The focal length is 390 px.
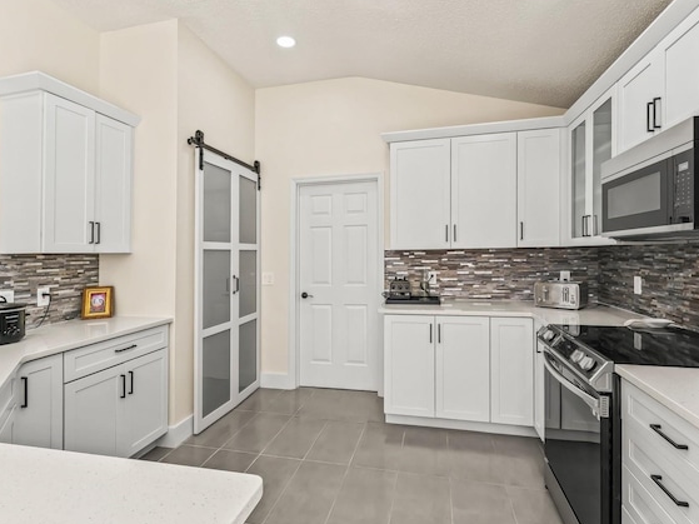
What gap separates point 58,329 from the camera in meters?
2.44

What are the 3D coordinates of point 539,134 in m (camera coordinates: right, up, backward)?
(1.54, 1.03, -3.23)

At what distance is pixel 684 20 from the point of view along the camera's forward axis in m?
1.72

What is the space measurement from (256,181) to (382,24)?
1943 mm

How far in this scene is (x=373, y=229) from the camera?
13.2 ft

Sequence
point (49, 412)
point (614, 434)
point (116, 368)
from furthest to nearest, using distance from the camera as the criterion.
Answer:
point (116, 368)
point (49, 412)
point (614, 434)

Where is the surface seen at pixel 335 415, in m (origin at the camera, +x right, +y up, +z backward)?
(-0.12, -1.33, -3.39)

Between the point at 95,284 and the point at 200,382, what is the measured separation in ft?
3.56

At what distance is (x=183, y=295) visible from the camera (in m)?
2.93

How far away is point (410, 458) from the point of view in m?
2.66

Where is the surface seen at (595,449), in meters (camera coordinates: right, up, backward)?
(0.99, -0.76, -1.59)

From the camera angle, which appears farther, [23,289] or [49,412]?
[23,289]

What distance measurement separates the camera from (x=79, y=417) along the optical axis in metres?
2.11

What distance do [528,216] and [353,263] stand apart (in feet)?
5.54

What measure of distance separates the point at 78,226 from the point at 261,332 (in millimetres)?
2082

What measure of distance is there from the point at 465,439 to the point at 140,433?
2282 mm

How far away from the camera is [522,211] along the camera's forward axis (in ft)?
10.7

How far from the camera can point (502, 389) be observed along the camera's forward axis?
2.98 meters

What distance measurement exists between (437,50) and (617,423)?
8.98ft

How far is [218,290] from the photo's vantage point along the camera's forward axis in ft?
11.1

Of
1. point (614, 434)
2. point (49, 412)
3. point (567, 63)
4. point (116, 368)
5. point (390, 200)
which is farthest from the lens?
point (390, 200)

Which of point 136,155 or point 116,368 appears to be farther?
point 136,155

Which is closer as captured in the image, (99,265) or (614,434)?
(614,434)
